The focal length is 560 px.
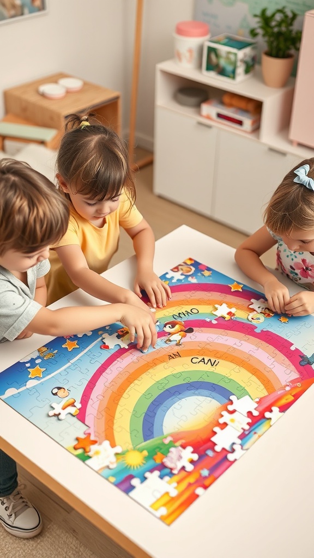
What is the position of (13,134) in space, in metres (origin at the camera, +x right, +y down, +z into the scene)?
(-0.69, -0.69, 2.67)

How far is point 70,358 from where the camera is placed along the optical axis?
3.90ft

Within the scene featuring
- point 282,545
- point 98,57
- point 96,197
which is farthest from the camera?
point 98,57

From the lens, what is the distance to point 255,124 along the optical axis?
257cm

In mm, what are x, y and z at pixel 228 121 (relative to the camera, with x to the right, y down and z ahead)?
(337, -738, 2621)

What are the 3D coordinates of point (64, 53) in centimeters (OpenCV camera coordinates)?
(-50, -123, 304)

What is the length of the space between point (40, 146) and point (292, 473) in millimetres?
2031

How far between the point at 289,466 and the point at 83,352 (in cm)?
48

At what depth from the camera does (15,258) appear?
1078 mm

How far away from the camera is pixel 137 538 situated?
872 millimetres

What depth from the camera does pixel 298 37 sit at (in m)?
2.48

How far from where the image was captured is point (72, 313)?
1.21 m

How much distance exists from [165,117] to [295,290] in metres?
1.67

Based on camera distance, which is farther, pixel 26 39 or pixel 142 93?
pixel 142 93

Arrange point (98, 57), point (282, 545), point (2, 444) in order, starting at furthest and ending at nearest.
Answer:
point (98, 57)
point (2, 444)
point (282, 545)

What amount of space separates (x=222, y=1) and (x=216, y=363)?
7.29 feet

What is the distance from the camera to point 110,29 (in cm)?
322

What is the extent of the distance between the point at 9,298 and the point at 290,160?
5.45ft

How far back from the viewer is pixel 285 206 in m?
1.26

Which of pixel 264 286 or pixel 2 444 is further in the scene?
pixel 264 286

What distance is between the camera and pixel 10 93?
2.79 meters

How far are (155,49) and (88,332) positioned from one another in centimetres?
244

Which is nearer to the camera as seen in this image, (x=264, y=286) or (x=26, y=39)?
(x=264, y=286)
